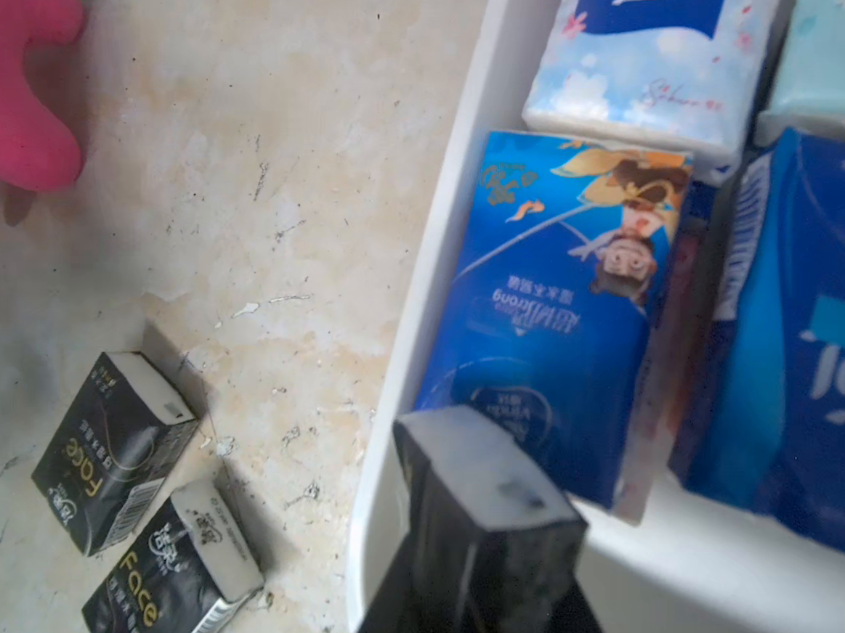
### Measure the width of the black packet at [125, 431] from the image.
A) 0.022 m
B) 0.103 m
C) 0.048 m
C

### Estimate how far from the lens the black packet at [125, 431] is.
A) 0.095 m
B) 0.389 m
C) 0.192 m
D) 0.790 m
C

